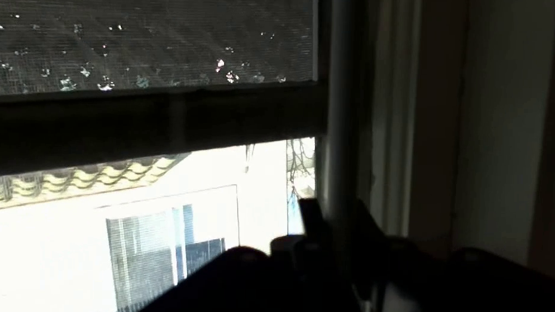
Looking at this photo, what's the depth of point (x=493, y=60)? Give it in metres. It's about 0.238 metres away.
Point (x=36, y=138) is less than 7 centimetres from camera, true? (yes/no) no
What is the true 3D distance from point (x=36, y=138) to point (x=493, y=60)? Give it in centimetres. The distance is about 22.0 centimetres.
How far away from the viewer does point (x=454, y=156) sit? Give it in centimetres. It's roughly 25.6 centimetres from the lens.
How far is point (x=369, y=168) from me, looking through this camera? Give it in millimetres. About 256 millimetres from the camera.
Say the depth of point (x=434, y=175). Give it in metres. Looks like 0.250 metres.
